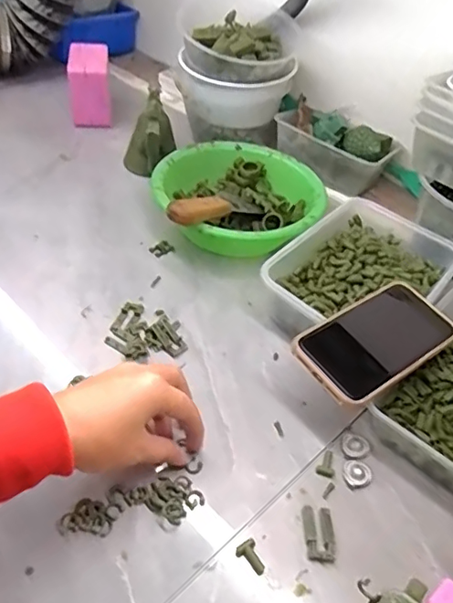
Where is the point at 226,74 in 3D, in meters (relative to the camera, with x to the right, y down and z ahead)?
(0.000, -0.297, 0.705)

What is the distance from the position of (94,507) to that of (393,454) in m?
0.25

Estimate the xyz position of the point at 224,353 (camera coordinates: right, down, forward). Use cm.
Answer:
(-0.2, 5.1, 52.5)

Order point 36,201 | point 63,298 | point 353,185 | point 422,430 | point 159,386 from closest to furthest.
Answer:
1. point 159,386
2. point 422,430
3. point 63,298
4. point 36,201
5. point 353,185

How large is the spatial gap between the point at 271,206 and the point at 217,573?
17.10 inches

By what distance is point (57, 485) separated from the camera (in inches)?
15.78

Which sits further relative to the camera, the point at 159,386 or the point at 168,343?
the point at 168,343

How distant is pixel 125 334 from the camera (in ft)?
1.73

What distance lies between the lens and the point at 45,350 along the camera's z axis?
0.51 m

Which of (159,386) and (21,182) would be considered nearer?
(159,386)

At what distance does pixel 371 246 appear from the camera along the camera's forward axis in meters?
0.60

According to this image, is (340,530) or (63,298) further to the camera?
(63,298)

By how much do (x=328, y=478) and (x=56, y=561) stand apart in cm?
21.7

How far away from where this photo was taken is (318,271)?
59.6cm

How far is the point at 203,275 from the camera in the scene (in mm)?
606

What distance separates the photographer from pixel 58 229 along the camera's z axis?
0.64 meters

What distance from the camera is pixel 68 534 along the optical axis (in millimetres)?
384

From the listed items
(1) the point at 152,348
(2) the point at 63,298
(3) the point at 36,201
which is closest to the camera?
(1) the point at 152,348

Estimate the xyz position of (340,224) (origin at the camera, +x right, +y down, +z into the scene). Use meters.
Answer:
(0.133, -0.090, 0.627)

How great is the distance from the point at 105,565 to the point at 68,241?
0.38 metres

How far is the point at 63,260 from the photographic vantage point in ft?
1.98

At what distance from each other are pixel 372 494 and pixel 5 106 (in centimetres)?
82.3

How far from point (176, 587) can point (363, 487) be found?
16.8 centimetres
